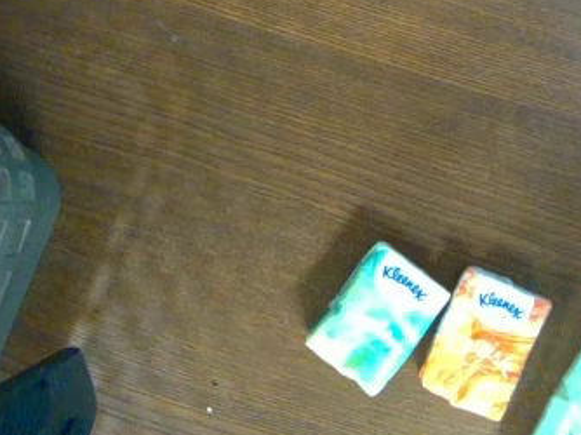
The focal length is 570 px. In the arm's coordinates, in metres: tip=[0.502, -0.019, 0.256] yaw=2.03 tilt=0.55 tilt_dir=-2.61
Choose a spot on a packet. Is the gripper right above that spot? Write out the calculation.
Packet: pixel (387, 305)
Going straight down, the gripper lands at: (391, 273)
Offset right in the image ≈ -0.003 m
Offset up in the image ≈ -0.019 m
Image right, in the arm's axes = (cos(yaw), sin(yaw)) = (cos(2.03), sin(2.03)) = (-0.443, 0.896)
Image up, in the arm's axes = (-sin(yaw), cos(yaw)) = (-0.896, -0.443)
Move = offset right · image right + offset up · image up = -0.003 · (-0.443, 0.896) + (-0.019) · (-0.896, -0.443) = (0.018, 0.006) m
Goal = tip + move = (0.502, -0.019) + (0.018, 0.006) = (0.520, -0.013) m
Distance to move = √(0.018² + 0.006²) = 0.019 m
Lined up (within 0.02 m)? 0.019 < 0.02, so yes
